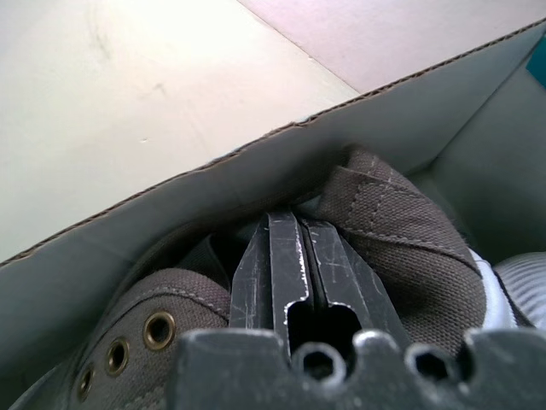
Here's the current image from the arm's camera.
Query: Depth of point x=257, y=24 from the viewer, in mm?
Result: 210
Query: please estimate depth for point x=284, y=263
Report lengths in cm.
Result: 6.9
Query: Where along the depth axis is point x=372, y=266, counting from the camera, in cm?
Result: 8.0
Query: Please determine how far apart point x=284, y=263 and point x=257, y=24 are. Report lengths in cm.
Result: 18.7
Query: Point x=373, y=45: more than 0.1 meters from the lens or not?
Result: Yes
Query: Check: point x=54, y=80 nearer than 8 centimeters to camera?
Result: No
